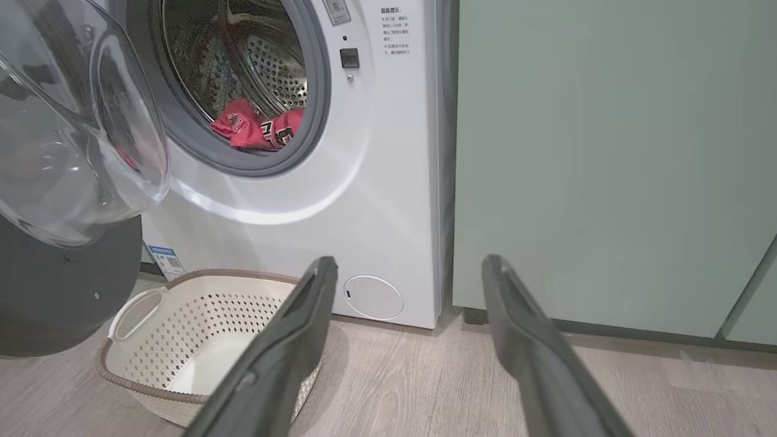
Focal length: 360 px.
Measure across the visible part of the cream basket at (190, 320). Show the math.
True span ~ 25.8 cm
Opposite edges: (132, 395), (229, 270)
Apparent span = sqrt((229 - 132)**2 + (395 - 270)**2) = 158 px
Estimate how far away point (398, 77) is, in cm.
44.5
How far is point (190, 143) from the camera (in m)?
0.62
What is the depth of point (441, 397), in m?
0.62
